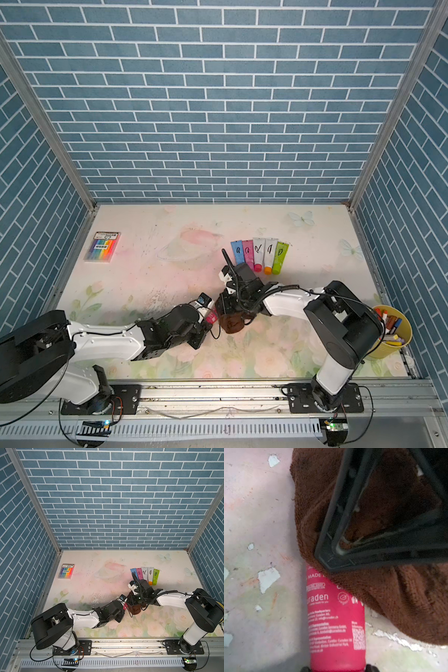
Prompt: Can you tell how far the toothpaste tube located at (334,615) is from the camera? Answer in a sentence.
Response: That's 9 cm.

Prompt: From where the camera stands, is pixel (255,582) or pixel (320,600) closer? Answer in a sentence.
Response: Pixel (320,600) is the nearer one.

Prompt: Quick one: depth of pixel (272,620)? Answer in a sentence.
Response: The depth is 11 cm.

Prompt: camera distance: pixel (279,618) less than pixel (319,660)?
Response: No

